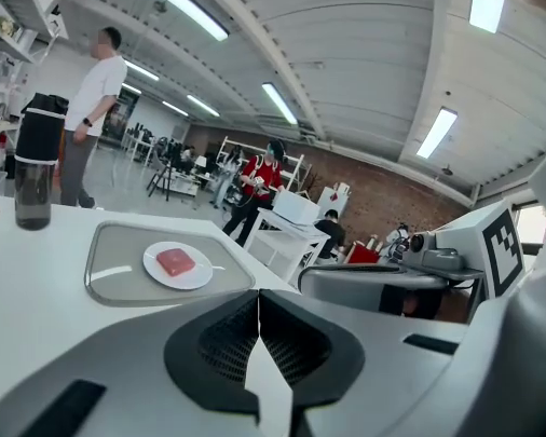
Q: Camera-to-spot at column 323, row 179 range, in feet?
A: 12.7 ft
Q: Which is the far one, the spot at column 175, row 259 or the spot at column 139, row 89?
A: The spot at column 139, row 89
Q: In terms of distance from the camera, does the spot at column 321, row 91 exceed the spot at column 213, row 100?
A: No
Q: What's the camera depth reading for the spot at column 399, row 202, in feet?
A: 10.2 ft
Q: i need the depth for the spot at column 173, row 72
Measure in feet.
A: 9.5 ft
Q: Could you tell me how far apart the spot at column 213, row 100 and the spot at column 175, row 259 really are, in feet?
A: 18.2 ft
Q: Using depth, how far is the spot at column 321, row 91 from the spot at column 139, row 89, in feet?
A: 17.5 ft
